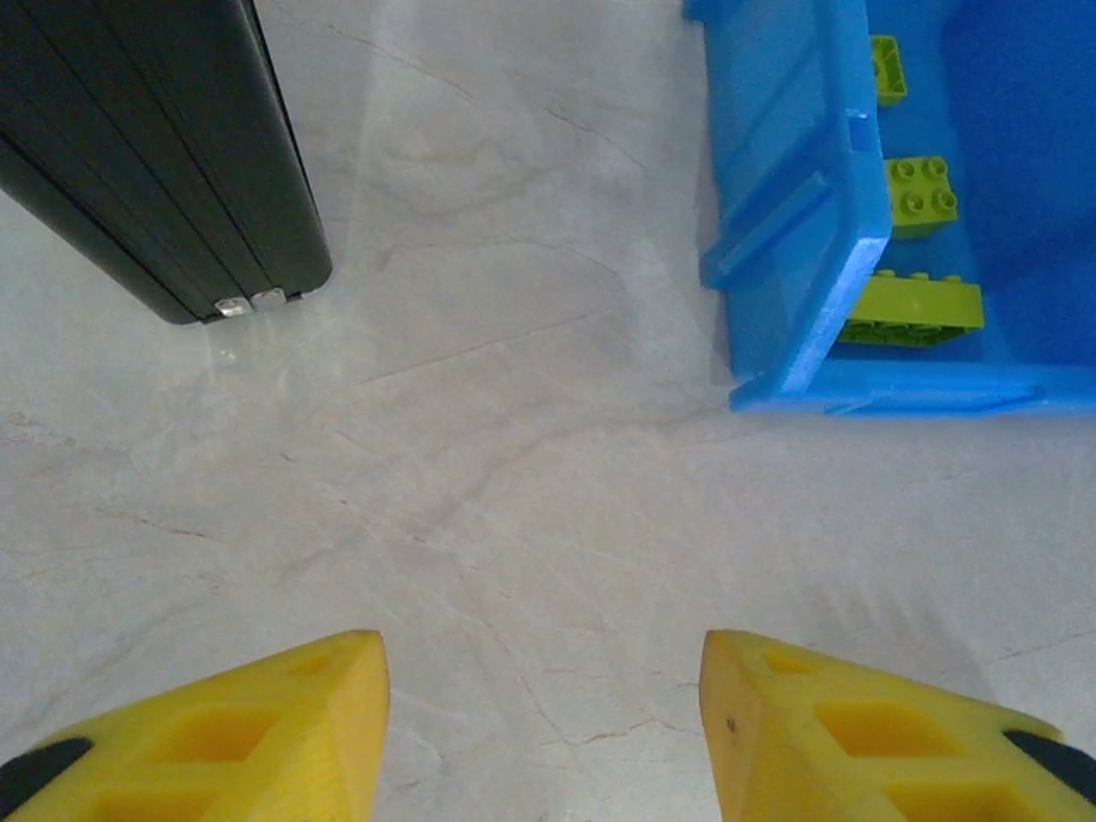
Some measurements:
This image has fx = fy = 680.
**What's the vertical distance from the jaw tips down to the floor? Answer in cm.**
17.1 centimetres

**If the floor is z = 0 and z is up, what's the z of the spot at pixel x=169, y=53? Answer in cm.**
14.7 centimetres

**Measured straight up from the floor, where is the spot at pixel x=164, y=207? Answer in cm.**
10.0 centimetres

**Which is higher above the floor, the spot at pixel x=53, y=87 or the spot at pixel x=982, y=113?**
the spot at pixel x=53, y=87

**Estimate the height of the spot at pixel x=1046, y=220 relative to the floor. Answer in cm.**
4.2 centimetres

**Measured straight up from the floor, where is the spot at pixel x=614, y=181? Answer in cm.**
0.0 centimetres

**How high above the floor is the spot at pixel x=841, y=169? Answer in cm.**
10.8 centimetres

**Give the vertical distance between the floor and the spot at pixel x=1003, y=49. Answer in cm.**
3.4 centimetres

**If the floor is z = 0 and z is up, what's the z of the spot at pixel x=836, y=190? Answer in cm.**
10.5 centimetres

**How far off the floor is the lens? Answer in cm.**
26.7 centimetres

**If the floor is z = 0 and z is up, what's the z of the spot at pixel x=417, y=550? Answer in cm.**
0.0 centimetres

